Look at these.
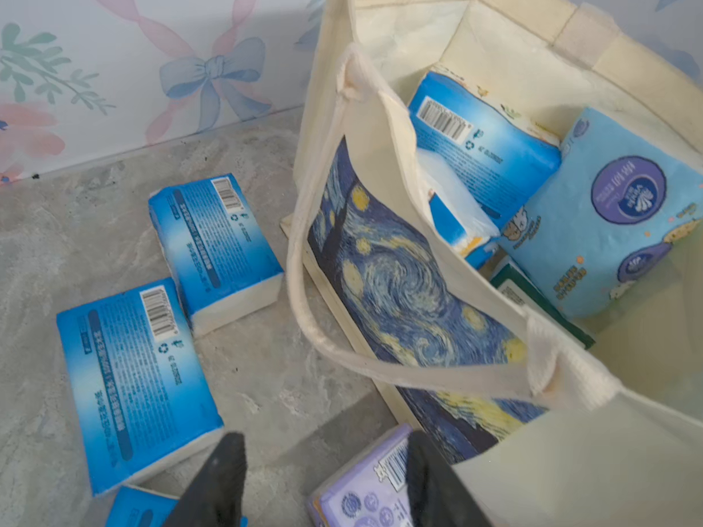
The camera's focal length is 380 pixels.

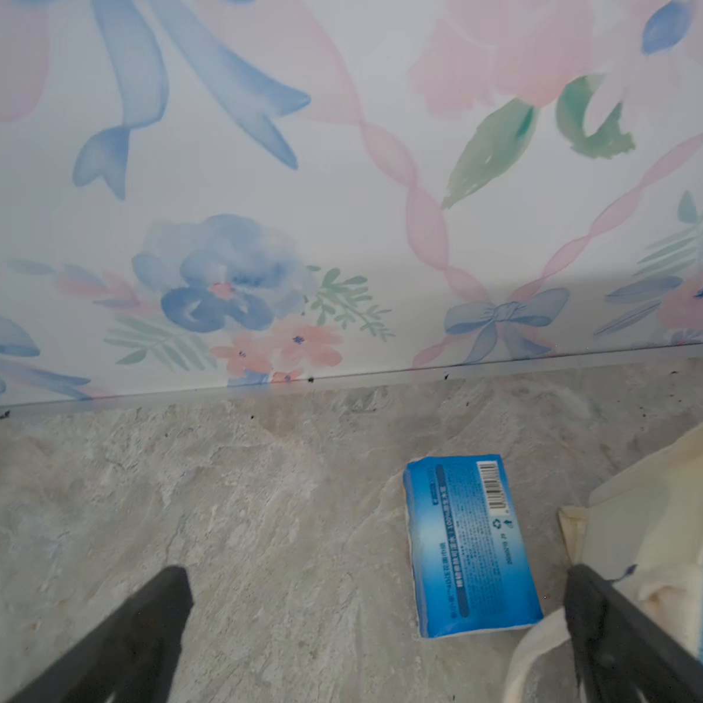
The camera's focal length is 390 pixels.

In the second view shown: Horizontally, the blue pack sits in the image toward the right.
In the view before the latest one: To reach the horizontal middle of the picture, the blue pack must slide right.
